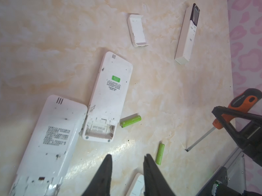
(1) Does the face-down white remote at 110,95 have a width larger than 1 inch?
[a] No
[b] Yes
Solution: b
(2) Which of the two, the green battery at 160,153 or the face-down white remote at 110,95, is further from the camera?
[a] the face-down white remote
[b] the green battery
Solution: b
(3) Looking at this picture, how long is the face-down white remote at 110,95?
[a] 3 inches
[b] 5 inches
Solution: b
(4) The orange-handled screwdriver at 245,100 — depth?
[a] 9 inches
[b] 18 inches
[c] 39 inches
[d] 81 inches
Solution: a
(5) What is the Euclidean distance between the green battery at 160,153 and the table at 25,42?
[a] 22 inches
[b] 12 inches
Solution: b
